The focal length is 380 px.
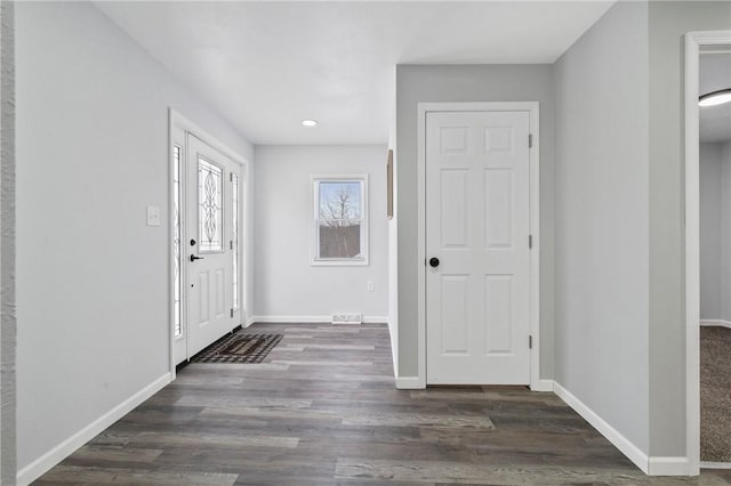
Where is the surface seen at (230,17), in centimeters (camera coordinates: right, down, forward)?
(-78, -130, 216)

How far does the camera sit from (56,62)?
185 centimetres

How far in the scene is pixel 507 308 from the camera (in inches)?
109

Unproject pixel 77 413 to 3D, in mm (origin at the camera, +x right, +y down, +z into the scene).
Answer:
(-1511, 895, 1968)

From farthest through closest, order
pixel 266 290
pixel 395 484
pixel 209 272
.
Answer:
pixel 266 290
pixel 209 272
pixel 395 484

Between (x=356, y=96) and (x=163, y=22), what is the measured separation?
158 centimetres

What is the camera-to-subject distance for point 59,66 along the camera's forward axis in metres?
1.88

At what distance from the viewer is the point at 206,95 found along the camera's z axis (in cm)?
330

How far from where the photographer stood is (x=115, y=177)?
2.28 meters

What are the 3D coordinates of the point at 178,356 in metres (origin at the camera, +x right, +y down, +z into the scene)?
(-1.59, 0.97, 3.19)

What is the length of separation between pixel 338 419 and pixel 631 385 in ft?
5.26

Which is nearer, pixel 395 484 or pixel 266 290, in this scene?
pixel 395 484

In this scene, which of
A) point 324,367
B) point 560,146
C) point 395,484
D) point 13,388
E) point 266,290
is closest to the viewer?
point 13,388

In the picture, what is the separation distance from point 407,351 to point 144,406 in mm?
1812

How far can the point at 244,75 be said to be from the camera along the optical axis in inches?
114

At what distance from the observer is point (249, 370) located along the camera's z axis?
3.15 m

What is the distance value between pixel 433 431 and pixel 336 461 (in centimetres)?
60

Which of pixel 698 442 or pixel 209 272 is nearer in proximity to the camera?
pixel 698 442

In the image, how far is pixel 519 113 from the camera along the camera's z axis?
9.07 feet

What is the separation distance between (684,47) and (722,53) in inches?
8.3

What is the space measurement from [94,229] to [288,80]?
1.76 metres

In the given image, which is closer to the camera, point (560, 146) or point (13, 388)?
point (13, 388)

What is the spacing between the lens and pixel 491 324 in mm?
2783
